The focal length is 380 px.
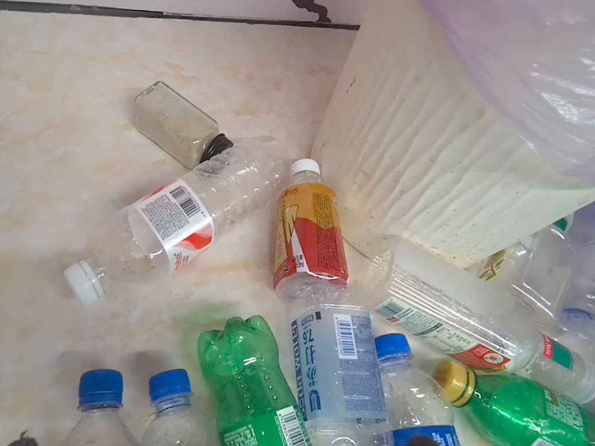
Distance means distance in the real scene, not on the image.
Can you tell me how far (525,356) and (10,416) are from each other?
1.346 feet

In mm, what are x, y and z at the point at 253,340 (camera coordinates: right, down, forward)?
(-33, 81, 277)

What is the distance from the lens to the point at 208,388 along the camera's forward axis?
0.294 meters

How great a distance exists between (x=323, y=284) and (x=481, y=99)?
157 millimetres

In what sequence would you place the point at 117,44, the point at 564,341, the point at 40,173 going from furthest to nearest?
the point at 117,44
the point at 564,341
the point at 40,173

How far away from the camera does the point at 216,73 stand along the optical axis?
0.483 meters

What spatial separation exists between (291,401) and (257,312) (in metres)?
0.095

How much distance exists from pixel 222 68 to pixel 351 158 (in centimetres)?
23.0

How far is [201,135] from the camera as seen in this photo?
1.227 ft

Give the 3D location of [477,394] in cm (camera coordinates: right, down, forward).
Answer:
(14.0, 13.1, 33.8)

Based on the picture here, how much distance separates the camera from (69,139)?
363 millimetres

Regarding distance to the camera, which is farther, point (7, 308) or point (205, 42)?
point (205, 42)

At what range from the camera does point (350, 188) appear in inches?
14.87

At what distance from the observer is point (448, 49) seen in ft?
0.841

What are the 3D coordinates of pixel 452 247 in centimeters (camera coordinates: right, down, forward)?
(13.1, 2.1, 37.3)

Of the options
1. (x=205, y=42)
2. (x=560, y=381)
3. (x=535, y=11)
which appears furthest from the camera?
(x=205, y=42)

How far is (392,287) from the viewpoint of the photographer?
335mm

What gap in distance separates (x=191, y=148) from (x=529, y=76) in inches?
10.39

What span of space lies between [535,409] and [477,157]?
186mm

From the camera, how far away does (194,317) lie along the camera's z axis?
12.60 inches

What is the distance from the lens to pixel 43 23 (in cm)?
43.0

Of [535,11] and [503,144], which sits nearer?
[535,11]

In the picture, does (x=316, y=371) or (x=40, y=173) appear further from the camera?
(x=40, y=173)
